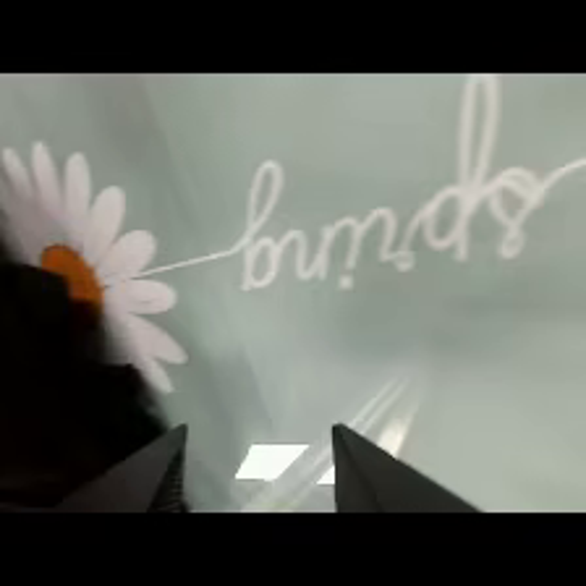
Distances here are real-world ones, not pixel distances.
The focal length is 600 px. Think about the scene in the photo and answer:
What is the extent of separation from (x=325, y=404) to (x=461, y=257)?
0.08 m

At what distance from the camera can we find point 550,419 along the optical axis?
0.17 meters

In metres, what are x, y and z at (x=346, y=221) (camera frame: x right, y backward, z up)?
(0.029, -0.185, 0.032)

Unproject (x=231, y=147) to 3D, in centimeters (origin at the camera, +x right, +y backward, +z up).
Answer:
(-0.8, -19.9, 5.9)

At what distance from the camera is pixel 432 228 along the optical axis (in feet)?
0.56

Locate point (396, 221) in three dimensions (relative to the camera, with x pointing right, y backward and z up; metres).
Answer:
(0.042, -0.176, 0.031)

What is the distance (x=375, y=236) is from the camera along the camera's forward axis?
18.2 centimetres

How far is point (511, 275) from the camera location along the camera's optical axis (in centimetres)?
16.4

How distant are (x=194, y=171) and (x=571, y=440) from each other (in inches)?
5.80

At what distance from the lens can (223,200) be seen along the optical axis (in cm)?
21.0

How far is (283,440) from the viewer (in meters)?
0.24

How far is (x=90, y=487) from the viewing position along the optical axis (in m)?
0.14

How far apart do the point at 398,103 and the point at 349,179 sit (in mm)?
26

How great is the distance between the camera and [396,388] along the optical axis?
19.9 cm

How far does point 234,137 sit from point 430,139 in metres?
0.07

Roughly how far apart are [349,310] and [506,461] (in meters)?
0.07

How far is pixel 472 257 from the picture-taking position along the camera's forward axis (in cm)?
16.8

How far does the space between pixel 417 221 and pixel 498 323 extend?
3.7 centimetres
